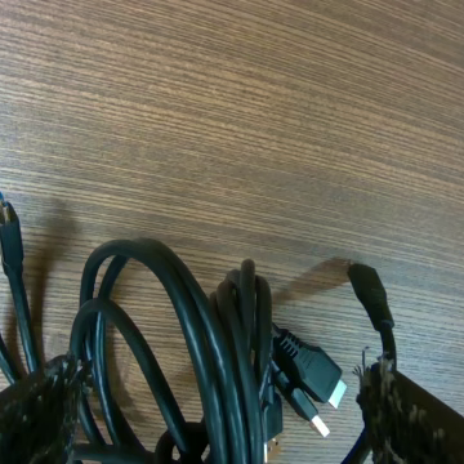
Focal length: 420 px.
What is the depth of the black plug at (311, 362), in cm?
21.0
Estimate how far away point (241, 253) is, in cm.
21.3
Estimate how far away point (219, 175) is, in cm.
21.1
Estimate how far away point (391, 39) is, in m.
0.24
